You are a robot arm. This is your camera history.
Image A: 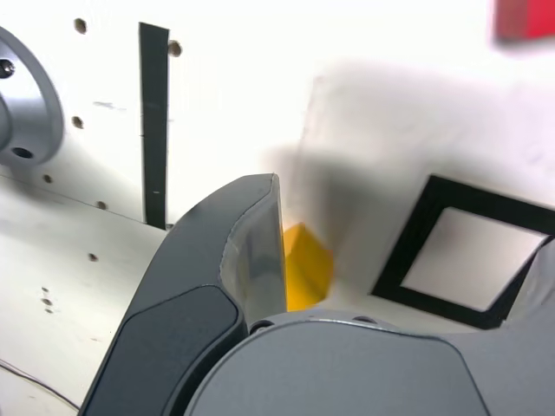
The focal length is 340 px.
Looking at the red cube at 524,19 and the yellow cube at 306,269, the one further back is the yellow cube.
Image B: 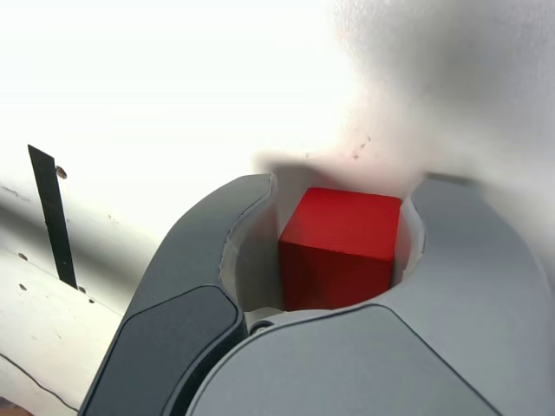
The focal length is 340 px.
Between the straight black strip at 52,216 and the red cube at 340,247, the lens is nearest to the red cube.
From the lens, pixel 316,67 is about 12.2 centimetres away.
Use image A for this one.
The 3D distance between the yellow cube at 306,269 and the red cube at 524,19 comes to 17.6 centimetres.
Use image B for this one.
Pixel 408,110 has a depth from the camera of 11.9 centimetres.
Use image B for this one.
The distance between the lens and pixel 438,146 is 12.2 centimetres.
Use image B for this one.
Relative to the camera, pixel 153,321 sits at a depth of 6.9 centimetres.
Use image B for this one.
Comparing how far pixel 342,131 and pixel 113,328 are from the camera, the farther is pixel 113,328.
